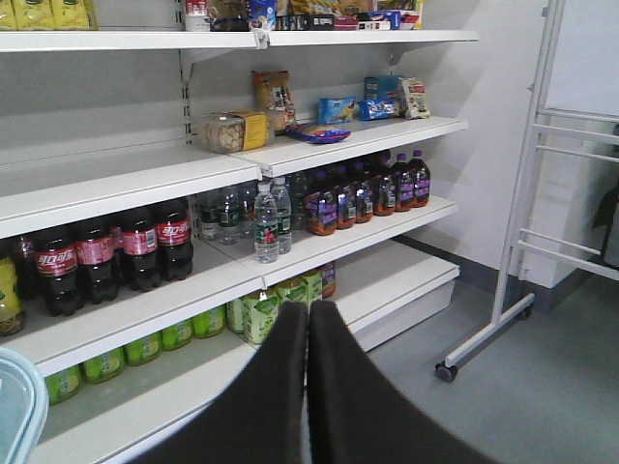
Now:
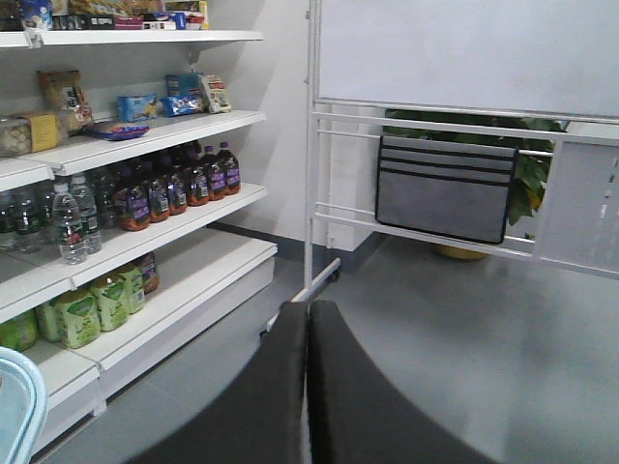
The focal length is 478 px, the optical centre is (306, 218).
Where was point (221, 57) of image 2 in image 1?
[423, 59]
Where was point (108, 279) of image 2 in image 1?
[292, 281]
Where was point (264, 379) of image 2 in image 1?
on the gripper
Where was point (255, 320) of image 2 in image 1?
[430, 348]
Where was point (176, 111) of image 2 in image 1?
[372, 115]
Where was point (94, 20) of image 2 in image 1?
[316, 20]
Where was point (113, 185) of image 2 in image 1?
[306, 186]
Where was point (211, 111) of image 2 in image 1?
[407, 117]
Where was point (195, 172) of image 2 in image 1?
[385, 180]
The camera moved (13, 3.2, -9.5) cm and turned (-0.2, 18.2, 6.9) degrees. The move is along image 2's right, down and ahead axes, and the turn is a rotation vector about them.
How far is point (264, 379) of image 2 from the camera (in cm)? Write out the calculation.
In image 1: it moves with the camera, so can't triangulate
Depth by eye ~ 8.1 cm
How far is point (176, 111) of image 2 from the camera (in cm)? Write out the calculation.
In image 1: (372, 115)
Lens distortion: small
Without the rotation = (372, 115) rotated by (0.2, -18.2, -6.9) degrees = (206, 114)
Disparity in x = 206 - 176 = 30 px
Pixels from centre = 206 - 306 = -100 px
Depth = (focal length * move right - pixels from centre * move ahead) / disparity = (478 * 13 - (-100) * (-9.5)) / 30 = (6214 - 950) / 30 = 5264 / 30 = 175.5 cm
